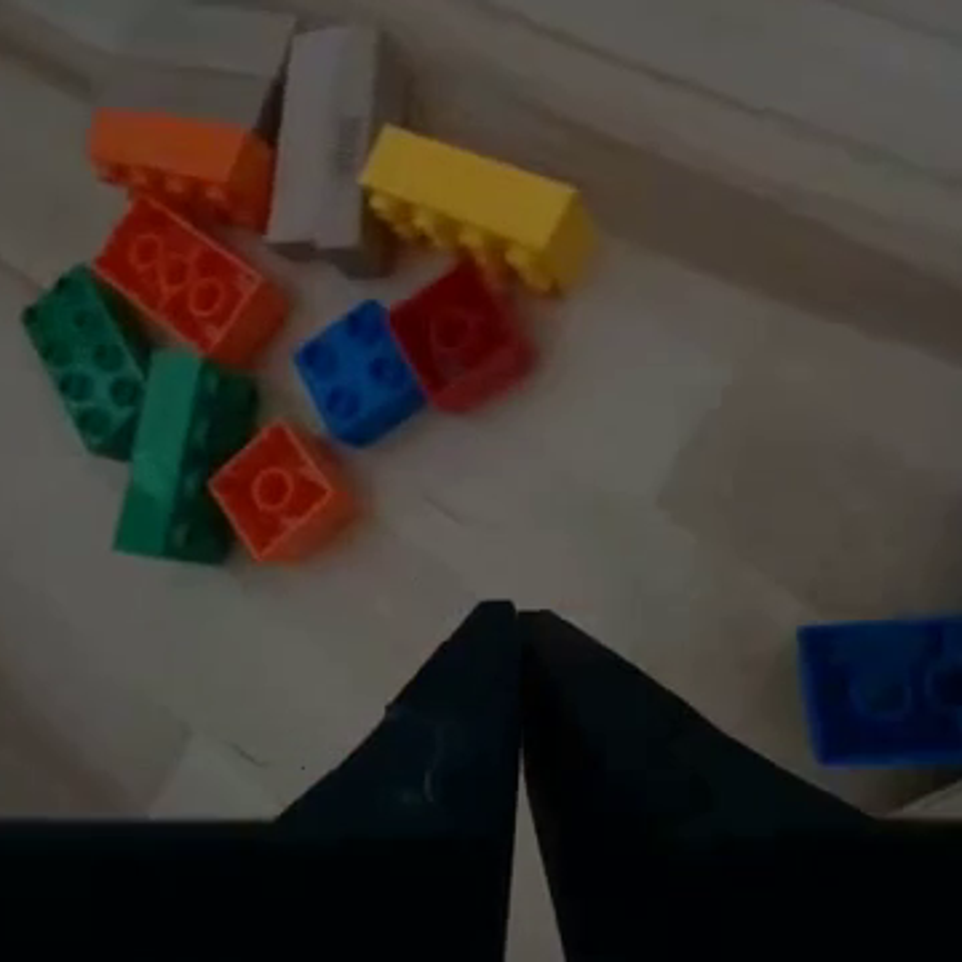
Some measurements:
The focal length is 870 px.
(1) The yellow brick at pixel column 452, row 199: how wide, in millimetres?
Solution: 26 mm
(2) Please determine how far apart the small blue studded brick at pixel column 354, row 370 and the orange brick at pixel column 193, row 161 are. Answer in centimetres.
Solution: 9.1 cm
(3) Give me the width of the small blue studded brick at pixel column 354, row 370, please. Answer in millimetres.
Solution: 29 mm
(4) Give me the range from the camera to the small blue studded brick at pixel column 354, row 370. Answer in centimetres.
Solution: 26.2 cm
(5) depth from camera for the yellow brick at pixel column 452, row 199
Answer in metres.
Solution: 0.246 m
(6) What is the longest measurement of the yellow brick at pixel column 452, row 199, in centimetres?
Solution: 7.0 cm
